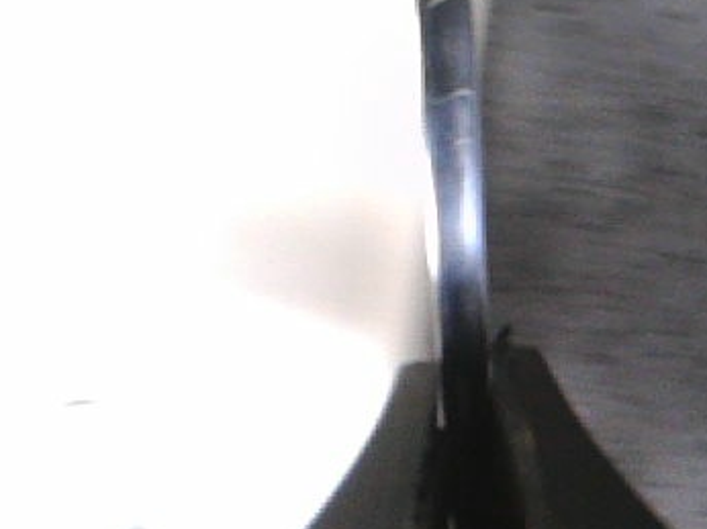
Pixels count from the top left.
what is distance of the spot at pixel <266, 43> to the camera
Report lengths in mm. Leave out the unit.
163
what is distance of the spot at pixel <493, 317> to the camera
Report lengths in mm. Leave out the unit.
173
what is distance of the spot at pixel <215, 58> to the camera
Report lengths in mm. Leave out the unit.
164
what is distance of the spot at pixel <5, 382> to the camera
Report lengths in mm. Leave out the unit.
181
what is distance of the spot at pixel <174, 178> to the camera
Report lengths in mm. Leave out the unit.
170
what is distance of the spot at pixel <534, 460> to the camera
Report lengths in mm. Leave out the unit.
89
